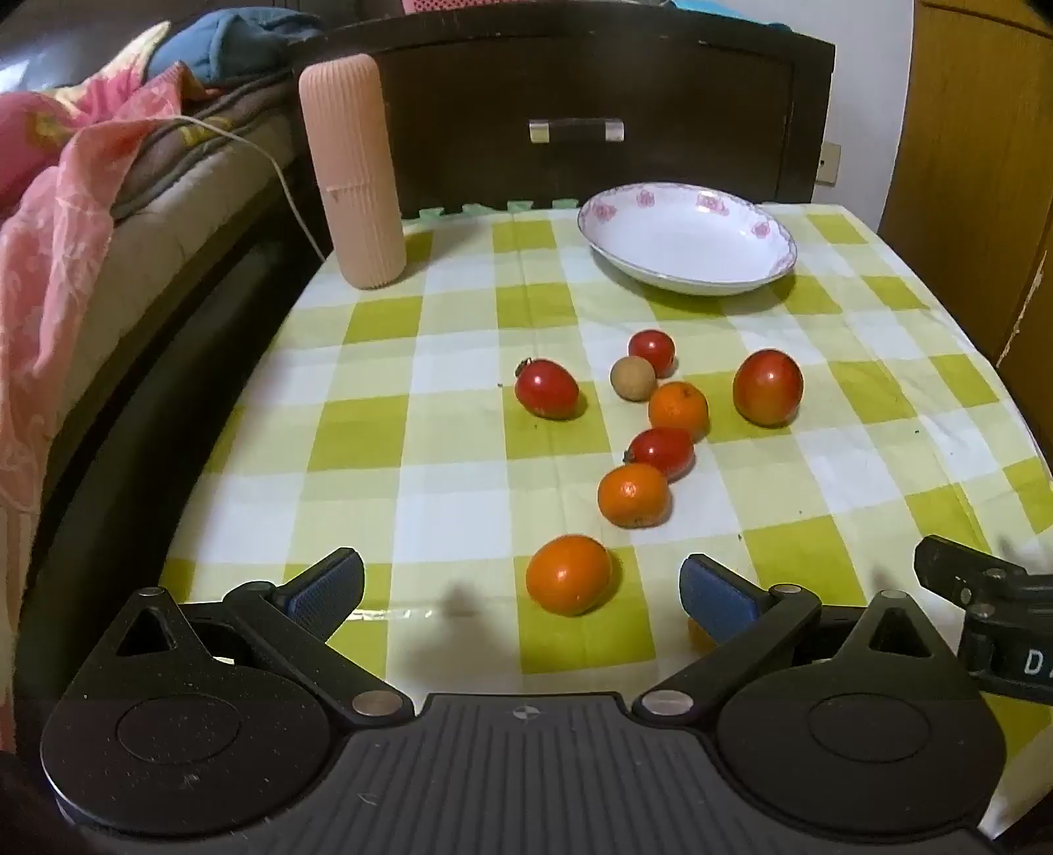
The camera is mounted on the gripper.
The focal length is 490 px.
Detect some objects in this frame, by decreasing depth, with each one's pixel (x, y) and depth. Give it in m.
- white floral plate: [689, 239]; 0.393 m
- dark wooden headboard: [542, 102]; 0.388 m
- red tomato: [656, 346]; 0.282 m
- red tomato: [543, 387]; 0.259 m
- pink ribbed bottle: [342, 100]; 0.253 m
- red tomato: [768, 386]; 0.244 m
- red tomato: [670, 450]; 0.232 m

